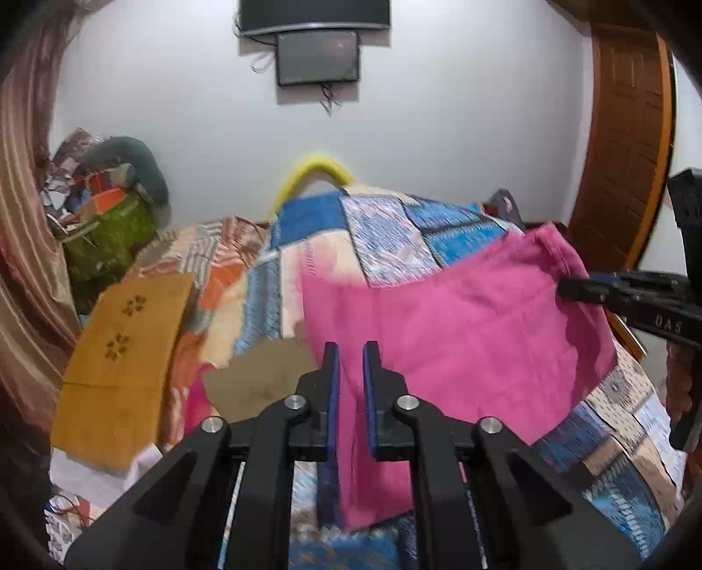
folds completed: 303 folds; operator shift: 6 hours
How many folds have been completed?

303 folds have been completed.

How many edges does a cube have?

Twelve edges

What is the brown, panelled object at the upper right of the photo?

It is a door.

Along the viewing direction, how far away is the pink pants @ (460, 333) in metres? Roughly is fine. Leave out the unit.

0.14

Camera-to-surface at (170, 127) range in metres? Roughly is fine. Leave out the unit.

1.02

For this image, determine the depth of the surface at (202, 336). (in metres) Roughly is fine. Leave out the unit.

0.53

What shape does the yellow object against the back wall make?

It makes a curved arch.

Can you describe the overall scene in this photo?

A black gripper reaches over a bed covered with a patchwork-patterned spread, where a pink piece of fabric is being held up on the right by another black gripper. A flattened piece of brown cardboard and a pile of belongings are on the left, near a shiny curtain. Behind the bed are a pale wall with dark mounted equipment and a brown door.

